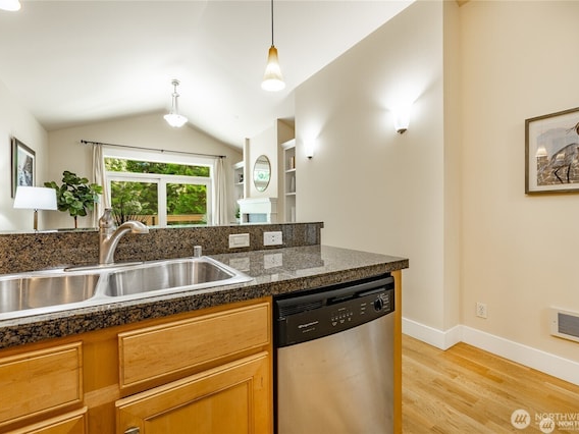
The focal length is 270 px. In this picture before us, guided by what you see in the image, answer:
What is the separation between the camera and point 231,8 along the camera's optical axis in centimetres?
257

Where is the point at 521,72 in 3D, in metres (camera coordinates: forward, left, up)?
(1.96, -1.64, 1.02)

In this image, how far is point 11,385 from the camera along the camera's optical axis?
1.77 ft

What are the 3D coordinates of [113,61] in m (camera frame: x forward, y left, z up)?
(2.85, 1.92, 1.69)

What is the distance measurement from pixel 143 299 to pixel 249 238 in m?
0.83

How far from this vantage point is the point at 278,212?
4.43m

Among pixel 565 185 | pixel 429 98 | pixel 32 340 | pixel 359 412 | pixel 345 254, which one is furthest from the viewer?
pixel 429 98

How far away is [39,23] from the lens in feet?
6.32

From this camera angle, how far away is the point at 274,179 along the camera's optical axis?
14.9 feet

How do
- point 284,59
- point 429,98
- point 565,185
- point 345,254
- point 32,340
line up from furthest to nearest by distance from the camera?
point 284,59 > point 429,98 > point 565,185 > point 345,254 > point 32,340

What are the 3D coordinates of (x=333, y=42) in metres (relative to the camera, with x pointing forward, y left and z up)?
(2.86, -0.46, 1.85)

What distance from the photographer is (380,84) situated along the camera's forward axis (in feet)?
8.68

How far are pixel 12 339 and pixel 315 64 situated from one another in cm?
354

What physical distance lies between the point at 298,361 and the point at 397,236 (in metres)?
1.91

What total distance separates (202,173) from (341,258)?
5.11 m

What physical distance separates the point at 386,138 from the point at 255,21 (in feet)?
5.81

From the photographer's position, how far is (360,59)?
9.32ft

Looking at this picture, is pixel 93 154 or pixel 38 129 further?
pixel 93 154

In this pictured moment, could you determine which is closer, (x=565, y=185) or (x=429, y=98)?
(x=565, y=185)

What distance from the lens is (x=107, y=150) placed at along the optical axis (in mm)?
4621

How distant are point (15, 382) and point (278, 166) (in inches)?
162

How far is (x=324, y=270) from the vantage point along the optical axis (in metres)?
1.04

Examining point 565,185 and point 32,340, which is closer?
point 32,340
